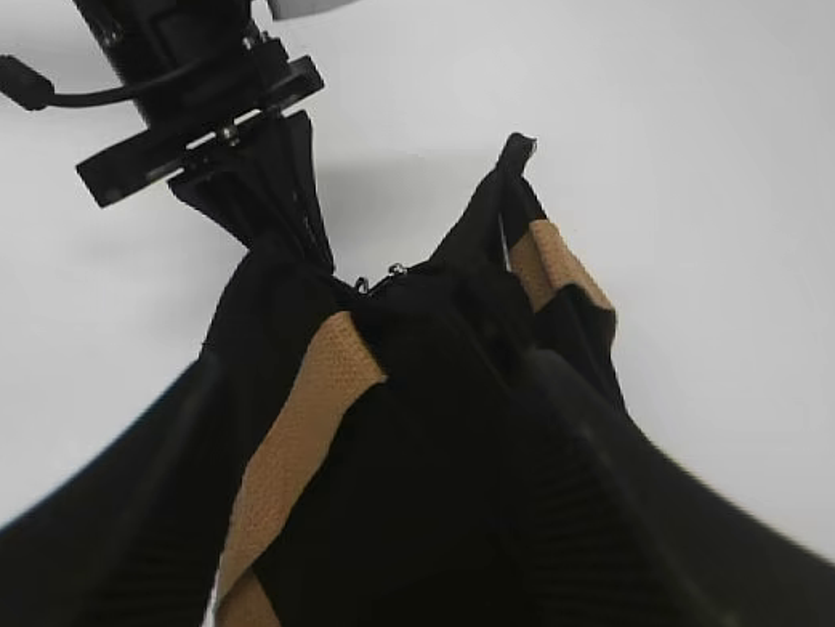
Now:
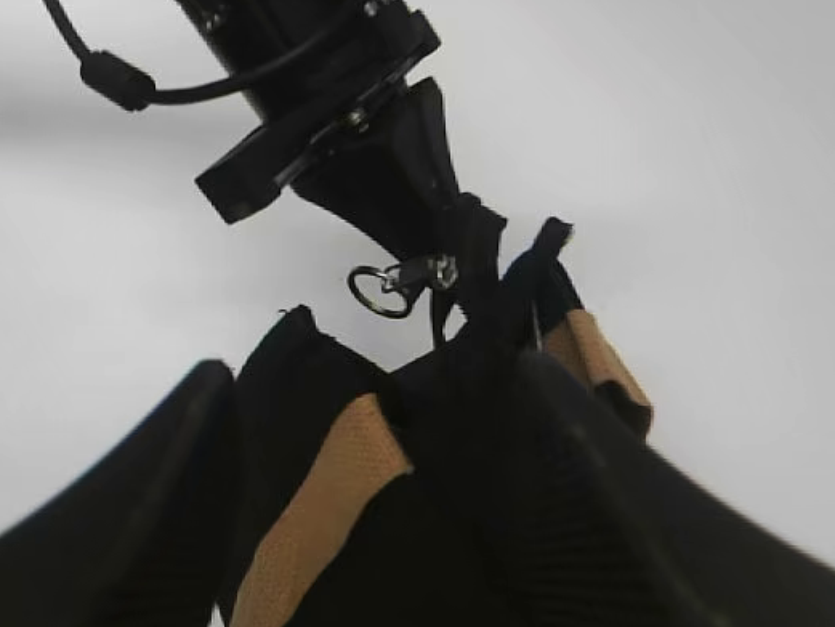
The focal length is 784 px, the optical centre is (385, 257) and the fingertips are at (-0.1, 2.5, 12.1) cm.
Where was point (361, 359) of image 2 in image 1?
[336, 282]
